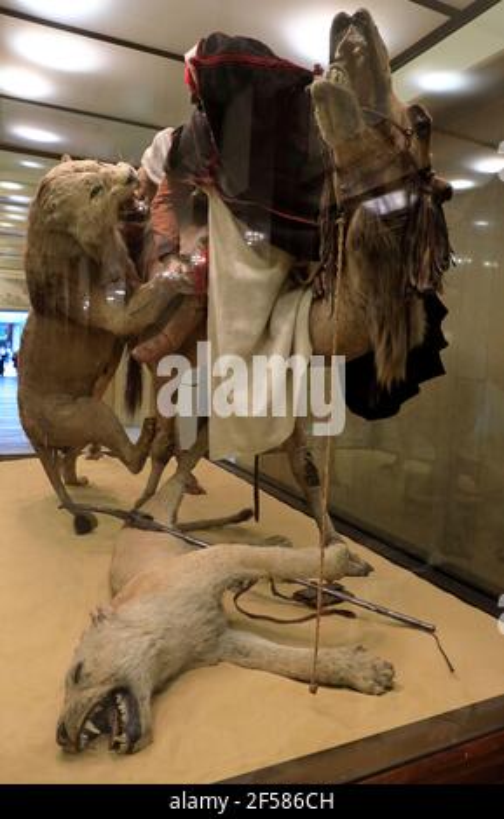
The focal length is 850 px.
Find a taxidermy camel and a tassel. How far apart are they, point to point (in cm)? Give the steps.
Taxidermy camel: pixel (370, 225), depth ≈ 302.9 cm
Tassel: pixel (426, 244), depth ≈ 309.1 cm
Difference across the image ≈ 21.9 cm
Depth difference = 309.1 - 302.9 = 6.2 cm
Total distance = √(difference across the image² + depth difference²) = √(21.9² + 6.2²) = 22.8 cm
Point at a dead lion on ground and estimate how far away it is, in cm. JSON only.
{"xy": [189, 633], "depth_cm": 272.4}
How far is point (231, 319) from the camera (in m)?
3.37
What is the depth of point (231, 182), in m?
3.37
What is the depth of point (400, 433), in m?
4.43
